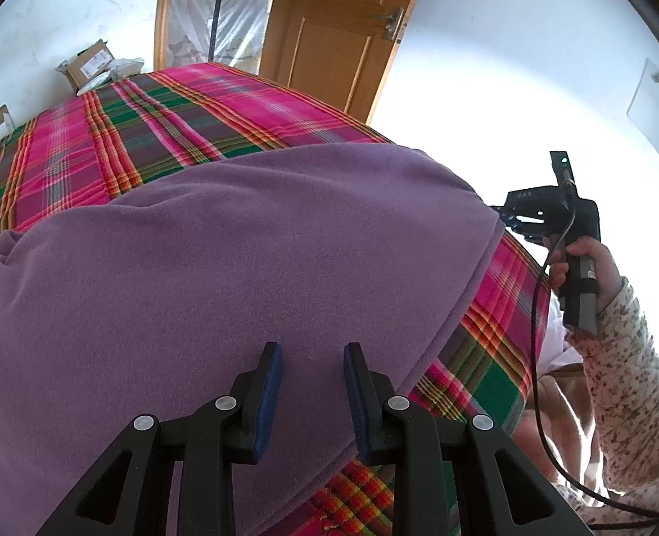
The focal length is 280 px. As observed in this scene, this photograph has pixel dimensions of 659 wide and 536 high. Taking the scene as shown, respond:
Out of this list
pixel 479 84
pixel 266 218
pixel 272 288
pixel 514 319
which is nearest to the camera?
pixel 272 288

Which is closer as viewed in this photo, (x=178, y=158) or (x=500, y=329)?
(x=500, y=329)

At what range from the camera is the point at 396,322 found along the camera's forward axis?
14.8cm

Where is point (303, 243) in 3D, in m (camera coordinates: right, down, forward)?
(-0.015, -0.015, 0.160)

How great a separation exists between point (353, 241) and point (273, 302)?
6.5 centimetres

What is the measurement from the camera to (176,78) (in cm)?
36.0

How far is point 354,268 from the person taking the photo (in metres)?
0.160

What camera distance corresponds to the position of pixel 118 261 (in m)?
0.118

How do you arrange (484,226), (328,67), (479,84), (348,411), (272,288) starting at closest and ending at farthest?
(348,411) → (272,288) → (484,226) → (479,84) → (328,67)

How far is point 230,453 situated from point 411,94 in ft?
5.117

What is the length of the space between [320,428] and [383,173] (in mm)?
202

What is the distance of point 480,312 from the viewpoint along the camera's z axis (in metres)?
0.183

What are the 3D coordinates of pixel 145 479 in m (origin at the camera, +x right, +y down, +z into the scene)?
(-0.043, 0.049, 0.039)

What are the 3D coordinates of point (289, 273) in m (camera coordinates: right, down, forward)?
(-0.021, 0.003, 0.146)

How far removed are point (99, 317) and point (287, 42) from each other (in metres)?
1.890

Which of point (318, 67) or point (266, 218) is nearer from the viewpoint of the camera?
point (266, 218)

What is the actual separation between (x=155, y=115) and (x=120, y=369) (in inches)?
12.35

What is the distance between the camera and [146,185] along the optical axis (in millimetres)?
148

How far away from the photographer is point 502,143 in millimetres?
1031

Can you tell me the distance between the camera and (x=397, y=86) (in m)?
1.192

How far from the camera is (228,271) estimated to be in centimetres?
13.6

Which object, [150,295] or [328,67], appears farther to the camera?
[328,67]

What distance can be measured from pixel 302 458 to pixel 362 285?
0.096m
